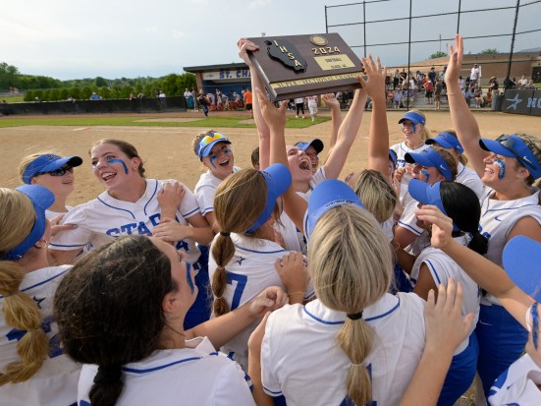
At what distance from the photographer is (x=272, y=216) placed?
208 cm

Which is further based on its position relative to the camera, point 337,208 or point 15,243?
point 15,243

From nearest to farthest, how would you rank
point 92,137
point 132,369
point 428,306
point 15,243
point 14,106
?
point 132,369 → point 428,306 → point 15,243 → point 92,137 → point 14,106

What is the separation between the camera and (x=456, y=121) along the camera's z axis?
295 centimetres

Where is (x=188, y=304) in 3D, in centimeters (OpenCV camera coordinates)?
(-34, 42, 137)

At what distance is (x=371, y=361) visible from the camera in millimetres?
1240

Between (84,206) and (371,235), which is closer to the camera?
(371,235)

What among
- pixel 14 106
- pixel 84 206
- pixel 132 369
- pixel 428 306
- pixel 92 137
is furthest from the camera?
pixel 14 106

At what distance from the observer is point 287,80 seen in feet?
7.56

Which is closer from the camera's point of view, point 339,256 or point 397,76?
point 339,256

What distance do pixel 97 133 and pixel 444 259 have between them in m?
20.2

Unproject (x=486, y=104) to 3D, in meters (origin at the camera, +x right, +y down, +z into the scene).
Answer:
(12.96, -5.89, 19.19)

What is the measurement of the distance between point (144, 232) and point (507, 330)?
2.69 meters

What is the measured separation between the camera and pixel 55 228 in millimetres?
2560

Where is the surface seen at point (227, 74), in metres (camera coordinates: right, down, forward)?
(-3.90, -11.72, 30.02)

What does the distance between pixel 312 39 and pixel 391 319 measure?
7.56 ft

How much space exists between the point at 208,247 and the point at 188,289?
1685 mm

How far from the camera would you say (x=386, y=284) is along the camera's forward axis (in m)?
1.21

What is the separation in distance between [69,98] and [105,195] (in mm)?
42106

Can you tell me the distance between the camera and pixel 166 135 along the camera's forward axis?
16.2 meters

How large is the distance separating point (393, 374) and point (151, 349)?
0.92 metres

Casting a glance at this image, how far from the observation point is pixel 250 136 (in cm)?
1436

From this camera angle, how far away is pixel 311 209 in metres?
1.50
